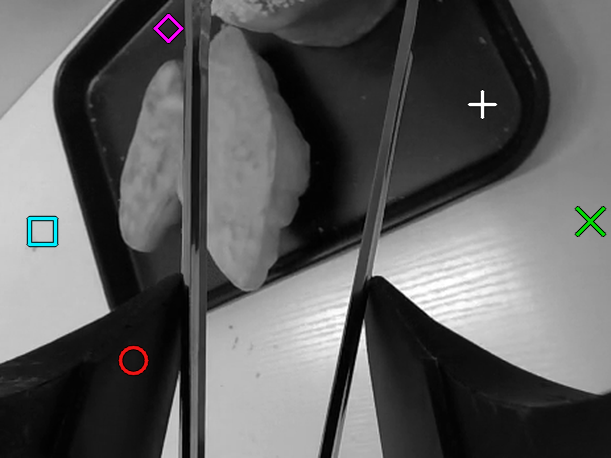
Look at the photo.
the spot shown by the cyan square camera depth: 0.503 m.
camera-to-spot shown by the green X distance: 0.235 m.
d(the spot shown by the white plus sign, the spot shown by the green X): 0.075 m.
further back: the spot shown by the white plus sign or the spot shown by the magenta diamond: The spot shown by the magenta diamond.
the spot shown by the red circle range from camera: 0.101 m.
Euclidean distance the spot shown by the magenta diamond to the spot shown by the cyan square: 0.248 m.
